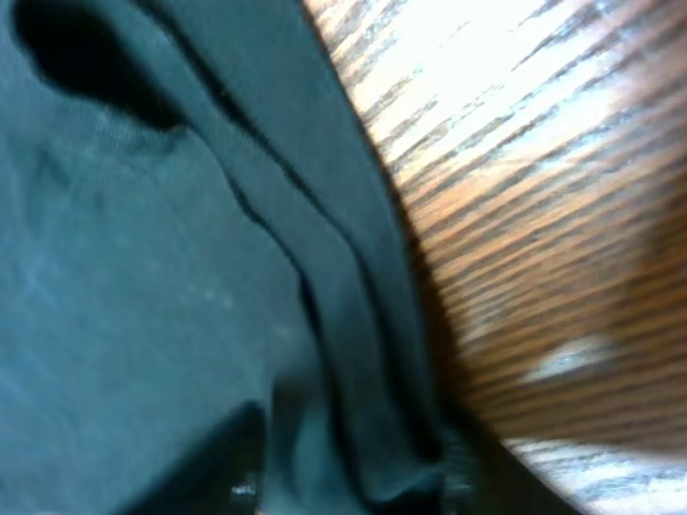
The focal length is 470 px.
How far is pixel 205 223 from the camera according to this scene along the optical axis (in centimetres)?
9.8

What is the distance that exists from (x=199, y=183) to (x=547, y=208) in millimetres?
65

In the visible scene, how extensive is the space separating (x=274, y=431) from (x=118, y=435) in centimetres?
9.1

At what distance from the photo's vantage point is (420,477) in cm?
9.5

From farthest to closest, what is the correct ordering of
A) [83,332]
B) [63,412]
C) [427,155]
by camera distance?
1. [63,412]
2. [83,332]
3. [427,155]

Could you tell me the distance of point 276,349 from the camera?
10.3cm

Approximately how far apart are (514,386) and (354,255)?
39 mm

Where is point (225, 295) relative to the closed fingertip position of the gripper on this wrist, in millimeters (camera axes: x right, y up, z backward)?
(-28, 26, -10)

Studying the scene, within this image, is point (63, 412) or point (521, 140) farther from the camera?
point (63, 412)

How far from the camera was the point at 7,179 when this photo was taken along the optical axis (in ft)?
0.429

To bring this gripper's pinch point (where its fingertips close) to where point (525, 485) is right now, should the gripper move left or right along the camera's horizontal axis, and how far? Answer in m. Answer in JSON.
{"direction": "right", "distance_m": 0.022}

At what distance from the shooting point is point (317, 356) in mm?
97

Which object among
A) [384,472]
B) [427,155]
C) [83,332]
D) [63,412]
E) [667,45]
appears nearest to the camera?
[667,45]

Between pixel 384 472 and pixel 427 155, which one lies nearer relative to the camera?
pixel 427 155

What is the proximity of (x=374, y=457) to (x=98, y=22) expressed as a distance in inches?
4.09

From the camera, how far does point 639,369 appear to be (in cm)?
7.3

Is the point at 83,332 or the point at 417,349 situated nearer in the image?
the point at 417,349

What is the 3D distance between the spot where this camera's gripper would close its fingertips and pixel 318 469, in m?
0.021

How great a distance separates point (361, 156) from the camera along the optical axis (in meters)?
0.077

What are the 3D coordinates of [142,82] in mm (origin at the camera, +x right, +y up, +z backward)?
(-39, 34, -91)

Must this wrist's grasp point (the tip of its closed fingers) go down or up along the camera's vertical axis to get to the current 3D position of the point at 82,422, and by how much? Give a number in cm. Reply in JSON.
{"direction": "down", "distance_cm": 3.0}

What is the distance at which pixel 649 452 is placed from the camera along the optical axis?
0.259 ft

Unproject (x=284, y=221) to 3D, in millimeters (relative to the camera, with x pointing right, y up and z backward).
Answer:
(-11, 7, -89)

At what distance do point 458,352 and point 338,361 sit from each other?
2.4 centimetres

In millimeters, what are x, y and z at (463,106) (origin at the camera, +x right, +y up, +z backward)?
(18, 23, -69)

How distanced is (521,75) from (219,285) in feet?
0.242

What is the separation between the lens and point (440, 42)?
0.217 feet
